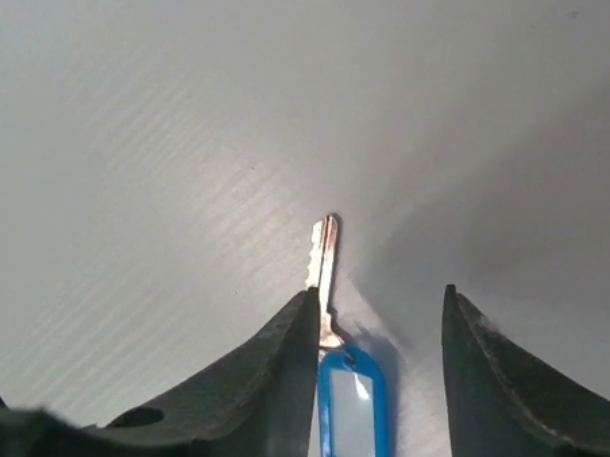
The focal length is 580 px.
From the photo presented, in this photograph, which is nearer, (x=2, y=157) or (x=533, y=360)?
(x=533, y=360)

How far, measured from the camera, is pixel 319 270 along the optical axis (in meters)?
0.171

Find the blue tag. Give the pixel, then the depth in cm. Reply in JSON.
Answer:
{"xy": [352, 419], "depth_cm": 17.3}

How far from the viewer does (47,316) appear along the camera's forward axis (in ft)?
0.713

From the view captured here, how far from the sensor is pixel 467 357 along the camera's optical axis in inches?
3.92

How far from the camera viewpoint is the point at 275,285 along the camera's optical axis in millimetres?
178

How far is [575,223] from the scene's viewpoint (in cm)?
14.0

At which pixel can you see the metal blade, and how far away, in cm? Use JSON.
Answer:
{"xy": [321, 267], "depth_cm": 17.1}

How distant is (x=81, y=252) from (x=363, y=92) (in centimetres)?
11.2

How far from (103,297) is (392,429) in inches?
4.18

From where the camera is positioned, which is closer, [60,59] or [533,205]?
[533,205]

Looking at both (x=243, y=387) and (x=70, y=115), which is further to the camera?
(x=70, y=115)

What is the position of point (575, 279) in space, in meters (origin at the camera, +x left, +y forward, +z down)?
(-0.070, 0.142, 0.013)

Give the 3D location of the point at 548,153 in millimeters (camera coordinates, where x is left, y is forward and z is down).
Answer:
(-62, 141, -19)

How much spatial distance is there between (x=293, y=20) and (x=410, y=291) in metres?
0.083

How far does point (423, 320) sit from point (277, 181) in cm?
5.8

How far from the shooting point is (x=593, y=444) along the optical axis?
0.188 feet

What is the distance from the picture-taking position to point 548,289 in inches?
5.71

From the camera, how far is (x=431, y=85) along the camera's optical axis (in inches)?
5.96
